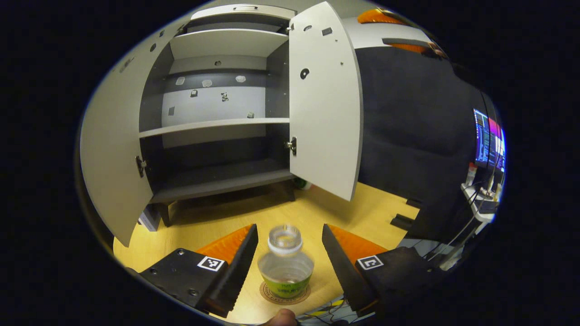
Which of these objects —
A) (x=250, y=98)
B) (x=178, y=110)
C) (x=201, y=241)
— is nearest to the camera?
(x=201, y=241)

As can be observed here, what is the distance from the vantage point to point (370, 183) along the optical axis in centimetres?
99.0

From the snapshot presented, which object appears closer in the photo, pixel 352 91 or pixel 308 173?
pixel 352 91

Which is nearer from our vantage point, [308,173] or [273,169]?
[308,173]

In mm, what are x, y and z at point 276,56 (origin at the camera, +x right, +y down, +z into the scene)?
(-55, -546, 470)

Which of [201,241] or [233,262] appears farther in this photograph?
[201,241]

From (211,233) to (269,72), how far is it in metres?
0.776

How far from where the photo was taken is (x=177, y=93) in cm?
42.0

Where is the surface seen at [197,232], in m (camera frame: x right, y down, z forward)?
(-0.287, 0.241, 0.338)

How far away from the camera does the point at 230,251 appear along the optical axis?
86 millimetres

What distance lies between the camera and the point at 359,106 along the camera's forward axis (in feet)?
0.745

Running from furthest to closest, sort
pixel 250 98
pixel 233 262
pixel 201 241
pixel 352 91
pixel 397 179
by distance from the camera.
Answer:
pixel 397 179
pixel 250 98
pixel 201 241
pixel 352 91
pixel 233 262

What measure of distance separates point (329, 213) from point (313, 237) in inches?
5.35

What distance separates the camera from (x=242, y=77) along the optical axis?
1.799 ft

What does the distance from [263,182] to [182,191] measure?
26.3cm

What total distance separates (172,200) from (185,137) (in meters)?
0.332

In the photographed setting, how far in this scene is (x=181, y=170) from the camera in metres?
0.514

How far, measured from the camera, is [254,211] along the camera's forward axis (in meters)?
0.487

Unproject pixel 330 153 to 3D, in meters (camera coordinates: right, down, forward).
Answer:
(0.094, -0.029, 0.319)

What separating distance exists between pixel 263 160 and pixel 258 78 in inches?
18.64

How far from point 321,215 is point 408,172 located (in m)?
1.086

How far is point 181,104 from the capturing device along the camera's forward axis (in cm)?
44.8

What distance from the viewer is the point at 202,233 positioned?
340 millimetres
